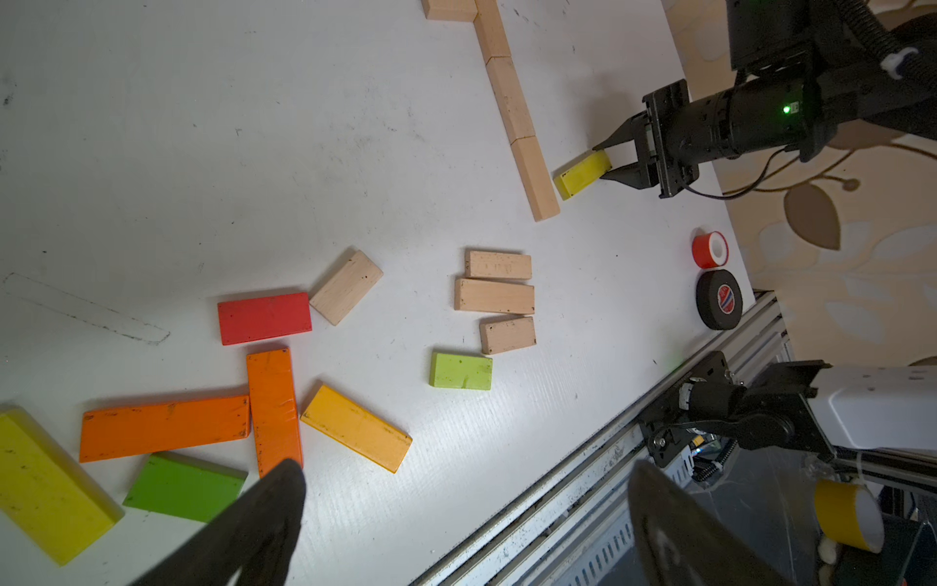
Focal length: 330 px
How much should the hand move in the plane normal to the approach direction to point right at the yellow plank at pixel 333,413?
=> left 10.6 centimeters; down 11.0 centimeters
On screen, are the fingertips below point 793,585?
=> no
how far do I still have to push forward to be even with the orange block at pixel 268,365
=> roughly 13.4 centimeters
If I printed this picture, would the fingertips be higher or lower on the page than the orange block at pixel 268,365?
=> lower
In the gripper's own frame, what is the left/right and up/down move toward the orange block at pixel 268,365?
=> left 14.9 centimeters; down 6.9 centimeters
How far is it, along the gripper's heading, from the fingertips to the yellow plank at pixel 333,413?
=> roughly 12.9 centimeters
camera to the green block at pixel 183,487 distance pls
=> roughly 21.9 centimeters
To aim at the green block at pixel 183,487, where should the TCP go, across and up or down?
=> left 19.0 centimeters; down 12.0 centimeters
